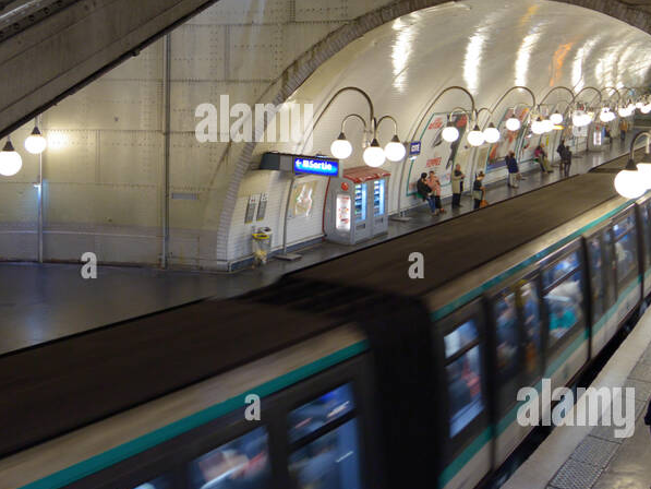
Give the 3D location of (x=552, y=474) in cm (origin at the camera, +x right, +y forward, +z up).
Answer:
(187, 690, -189)

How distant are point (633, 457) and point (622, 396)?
60.8 inches

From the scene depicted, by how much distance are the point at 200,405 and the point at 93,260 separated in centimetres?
1205

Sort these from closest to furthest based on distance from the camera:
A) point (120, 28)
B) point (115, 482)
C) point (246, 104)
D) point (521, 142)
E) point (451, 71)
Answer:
point (115, 482), point (120, 28), point (246, 104), point (451, 71), point (521, 142)

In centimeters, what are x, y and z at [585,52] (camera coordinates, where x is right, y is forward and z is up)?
(720, 2208, 539)

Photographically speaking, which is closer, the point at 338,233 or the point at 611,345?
the point at 611,345

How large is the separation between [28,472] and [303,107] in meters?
12.0

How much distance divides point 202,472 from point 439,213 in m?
18.5

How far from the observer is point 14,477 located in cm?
269

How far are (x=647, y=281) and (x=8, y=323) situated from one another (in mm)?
10334

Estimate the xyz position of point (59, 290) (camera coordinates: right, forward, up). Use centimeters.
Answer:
(-457, 1307, -79)

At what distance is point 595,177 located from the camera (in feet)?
48.5

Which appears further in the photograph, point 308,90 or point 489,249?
point 308,90

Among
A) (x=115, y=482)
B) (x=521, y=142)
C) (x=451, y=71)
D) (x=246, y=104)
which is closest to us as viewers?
(x=115, y=482)

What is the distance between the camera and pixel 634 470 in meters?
7.10

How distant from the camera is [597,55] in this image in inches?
925

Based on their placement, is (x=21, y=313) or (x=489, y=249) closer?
(x=489, y=249)

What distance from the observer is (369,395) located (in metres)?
4.75

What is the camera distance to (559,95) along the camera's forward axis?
2709 centimetres

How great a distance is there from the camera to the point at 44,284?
13.5 m

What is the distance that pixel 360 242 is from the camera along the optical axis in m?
17.9

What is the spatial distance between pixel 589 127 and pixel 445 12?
24.2 meters

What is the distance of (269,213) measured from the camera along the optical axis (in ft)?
51.2
